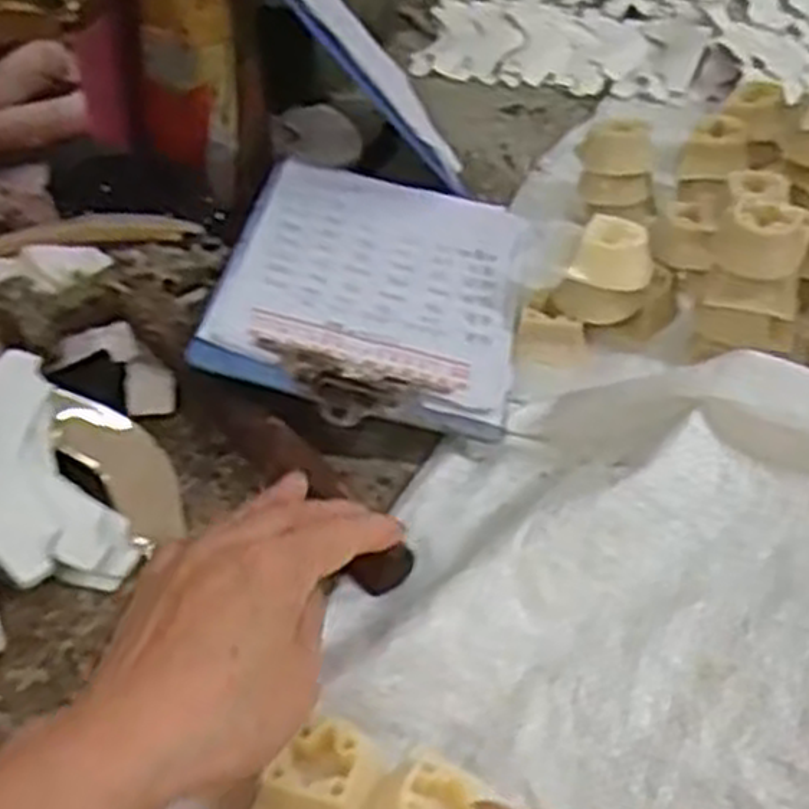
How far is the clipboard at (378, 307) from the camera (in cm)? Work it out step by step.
Endpoints: (205, 306), (510, 379)
Real size ≈ 16.4 cm
Size in the image = sqrt((510 - 205)^2 + (379 - 306)^2) = 314 px
Focal length ≈ 1070 px
Depth = focal length * real size / size in the image = 1070 * 16.4 / 314 = 55.9 cm
